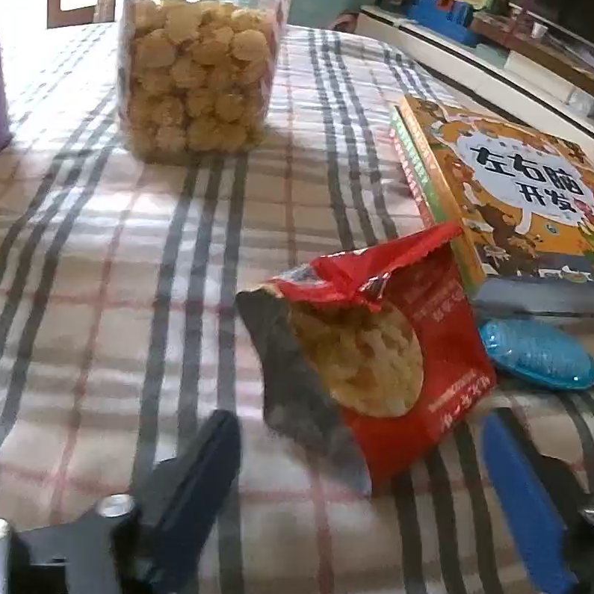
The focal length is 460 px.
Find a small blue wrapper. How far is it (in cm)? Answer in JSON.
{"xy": [538, 353], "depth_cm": 17.8}
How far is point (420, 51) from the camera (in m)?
1.405
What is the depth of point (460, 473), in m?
0.142
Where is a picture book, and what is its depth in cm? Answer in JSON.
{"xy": [521, 202], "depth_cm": 23.7}
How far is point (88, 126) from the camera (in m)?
0.233
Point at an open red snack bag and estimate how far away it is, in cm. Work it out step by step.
Pixel: (380, 359)
Endpoints: (264, 392), (479, 339)
Size in pixels = sqrt((479 - 264)**2 + (392 - 339)**2) = 221 px
Physical size ~ 6.9 cm
Depth = focal length * physical size / size in pixels = 460 * 6.9 / 221 = 14.4 cm
